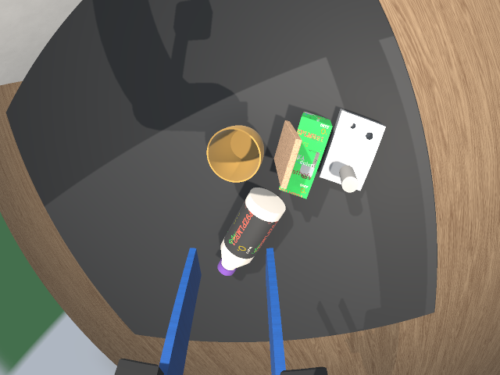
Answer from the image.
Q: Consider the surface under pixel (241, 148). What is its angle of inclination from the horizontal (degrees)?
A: 0
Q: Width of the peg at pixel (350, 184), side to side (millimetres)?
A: 19
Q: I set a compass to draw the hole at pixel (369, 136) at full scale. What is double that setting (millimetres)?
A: 10
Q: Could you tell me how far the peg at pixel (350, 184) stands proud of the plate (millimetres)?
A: 41
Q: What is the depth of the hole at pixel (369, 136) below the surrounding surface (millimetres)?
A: 15
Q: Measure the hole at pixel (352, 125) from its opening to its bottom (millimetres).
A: 9
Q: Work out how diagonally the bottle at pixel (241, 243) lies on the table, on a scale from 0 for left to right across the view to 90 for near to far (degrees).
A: 64
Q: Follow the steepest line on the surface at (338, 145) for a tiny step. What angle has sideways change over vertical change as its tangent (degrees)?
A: 90
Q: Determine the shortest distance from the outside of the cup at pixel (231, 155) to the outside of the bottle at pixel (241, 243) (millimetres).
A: 26
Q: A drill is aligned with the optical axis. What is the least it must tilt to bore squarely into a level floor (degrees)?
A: 28
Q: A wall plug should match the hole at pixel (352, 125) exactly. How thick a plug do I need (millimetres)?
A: 7
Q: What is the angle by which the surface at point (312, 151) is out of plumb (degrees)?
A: 90
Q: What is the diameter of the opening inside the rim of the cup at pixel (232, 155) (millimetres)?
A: 63
